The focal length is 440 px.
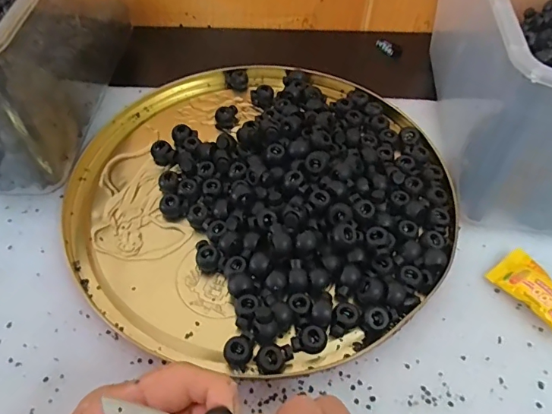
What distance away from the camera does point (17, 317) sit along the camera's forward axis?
29.0 cm

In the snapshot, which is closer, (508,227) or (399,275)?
(399,275)

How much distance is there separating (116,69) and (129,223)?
19.7 cm

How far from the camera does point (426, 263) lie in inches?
12.18

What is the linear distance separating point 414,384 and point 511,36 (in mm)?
203

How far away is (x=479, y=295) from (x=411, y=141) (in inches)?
5.52

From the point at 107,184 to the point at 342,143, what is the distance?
7.79 inches

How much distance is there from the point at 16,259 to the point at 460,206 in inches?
13.14

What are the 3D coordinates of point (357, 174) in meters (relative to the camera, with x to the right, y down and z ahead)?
(0.062, -0.025, 0.346)

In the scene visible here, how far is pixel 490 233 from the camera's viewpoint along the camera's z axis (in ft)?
1.108

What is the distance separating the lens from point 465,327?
294 millimetres

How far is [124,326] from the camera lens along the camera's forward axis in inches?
11.38

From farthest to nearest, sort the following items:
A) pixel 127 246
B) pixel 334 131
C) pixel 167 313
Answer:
pixel 334 131 > pixel 127 246 > pixel 167 313

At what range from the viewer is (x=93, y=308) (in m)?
0.295

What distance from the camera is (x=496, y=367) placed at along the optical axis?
279 millimetres

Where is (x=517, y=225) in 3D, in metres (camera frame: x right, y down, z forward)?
(0.182, 0.014, 0.343)

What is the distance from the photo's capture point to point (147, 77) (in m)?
0.487

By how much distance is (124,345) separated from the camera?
28.3 centimetres

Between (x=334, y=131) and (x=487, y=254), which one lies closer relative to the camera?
(x=487, y=254)

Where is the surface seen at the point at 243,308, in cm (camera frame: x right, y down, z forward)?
(-2.1, 6.5, 28.3)

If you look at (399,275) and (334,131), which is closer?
(399,275)

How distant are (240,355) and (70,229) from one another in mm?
166

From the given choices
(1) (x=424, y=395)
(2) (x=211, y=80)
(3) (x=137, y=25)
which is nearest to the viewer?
(1) (x=424, y=395)
